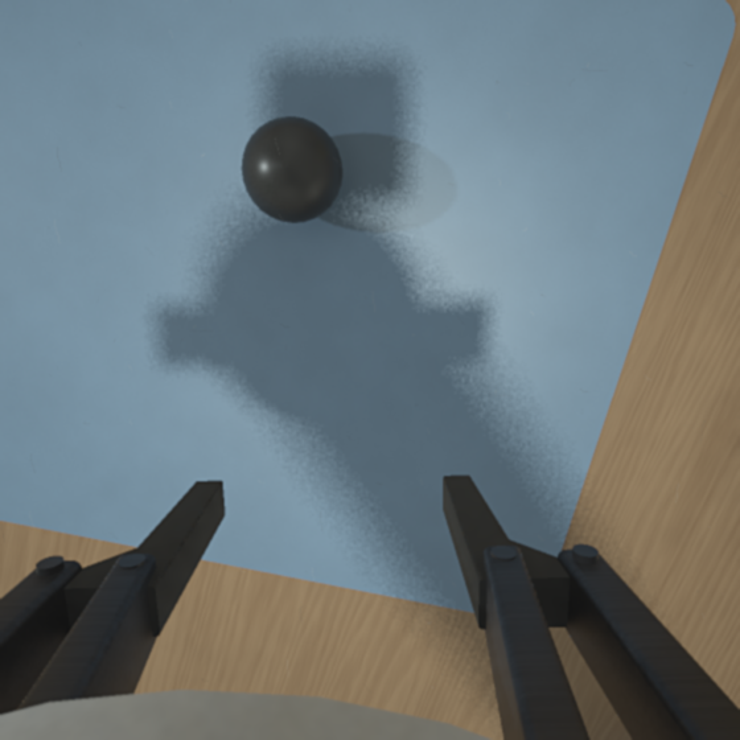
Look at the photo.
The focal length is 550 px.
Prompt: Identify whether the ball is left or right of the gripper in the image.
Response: left

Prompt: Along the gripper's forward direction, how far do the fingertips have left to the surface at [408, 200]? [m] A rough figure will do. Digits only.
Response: 0.13

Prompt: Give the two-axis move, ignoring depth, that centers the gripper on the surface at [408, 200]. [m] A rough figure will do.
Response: right 0.03; up 0.09

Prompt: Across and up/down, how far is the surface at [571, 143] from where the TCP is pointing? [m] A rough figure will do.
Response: right 0.10; up 0.11

